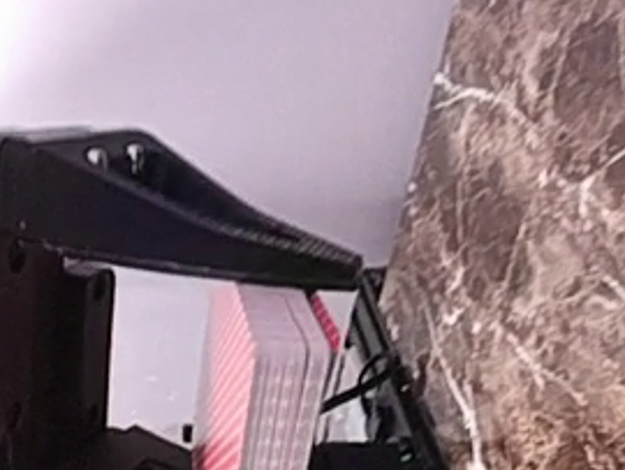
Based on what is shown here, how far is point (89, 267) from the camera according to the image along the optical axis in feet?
0.703

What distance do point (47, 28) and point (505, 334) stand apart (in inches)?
15.03

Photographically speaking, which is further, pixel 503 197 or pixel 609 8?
pixel 503 197

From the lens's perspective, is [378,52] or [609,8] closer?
[609,8]

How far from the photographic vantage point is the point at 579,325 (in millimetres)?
342

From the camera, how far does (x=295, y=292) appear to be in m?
0.169

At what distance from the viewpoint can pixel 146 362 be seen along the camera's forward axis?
2.267 feet

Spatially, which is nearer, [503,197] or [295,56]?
[503,197]

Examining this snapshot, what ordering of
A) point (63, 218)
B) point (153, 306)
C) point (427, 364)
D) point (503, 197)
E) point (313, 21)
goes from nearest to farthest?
1. point (63, 218)
2. point (503, 197)
3. point (427, 364)
4. point (313, 21)
5. point (153, 306)

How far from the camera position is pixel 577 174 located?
356mm

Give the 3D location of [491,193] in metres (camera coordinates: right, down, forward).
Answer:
(0.103, -0.024, 0.448)

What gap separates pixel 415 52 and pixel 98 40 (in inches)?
9.36

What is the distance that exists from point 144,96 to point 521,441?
0.366 meters

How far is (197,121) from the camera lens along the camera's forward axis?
0.593 metres

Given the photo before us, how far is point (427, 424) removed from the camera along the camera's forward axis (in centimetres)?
51.1

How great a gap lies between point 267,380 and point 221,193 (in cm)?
7.9

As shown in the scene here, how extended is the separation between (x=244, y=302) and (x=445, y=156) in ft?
1.255

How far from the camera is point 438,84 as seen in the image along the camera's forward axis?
1.779ft

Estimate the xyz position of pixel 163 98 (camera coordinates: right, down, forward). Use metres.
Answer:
(-0.112, -0.100, 0.580)

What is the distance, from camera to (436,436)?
1.621 feet

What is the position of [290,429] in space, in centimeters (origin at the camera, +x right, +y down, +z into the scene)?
(-0.4, 3.4, 13.5)

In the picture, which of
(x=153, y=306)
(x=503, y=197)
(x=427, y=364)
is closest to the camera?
(x=503, y=197)

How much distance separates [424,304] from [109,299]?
0.338 m
